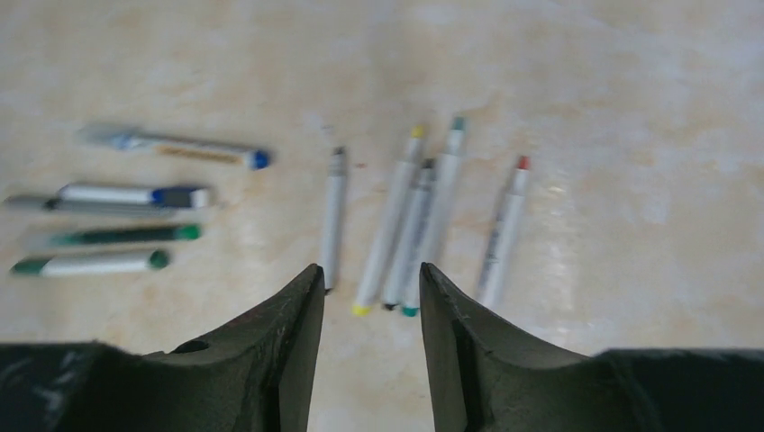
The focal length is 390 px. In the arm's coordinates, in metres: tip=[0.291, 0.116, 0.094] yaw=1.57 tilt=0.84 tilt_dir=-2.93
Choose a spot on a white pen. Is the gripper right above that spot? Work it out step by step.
White pen: pixel (406, 166)
Spot straight below the gripper: (402, 249)
Offset right in the image: about 0.003 m
Offset up in the image: about 0.046 m
Image right, in the arm's axes = (cos(yaw), sin(yaw)) = (cos(1.57), sin(1.57)) = (0.001, 1.000)
Image up, in the arm's axes = (-sin(yaw), cos(yaw)) = (-1.000, 0.001)
Move = offset right * image right + offset up * image up = 0.003 * (0.001, 1.000) + 0.046 * (-1.000, 0.001) = (-0.046, 0.003) m
New position = tip + move = (0.291, 0.116) + (-0.046, 0.003) = (0.245, 0.119) m
Length of the move = sqrt((-0.046)^2 + 0.003^2) = 0.046 m
Lined up (within 0.02 m)? 0.046 >= 0.02, so no
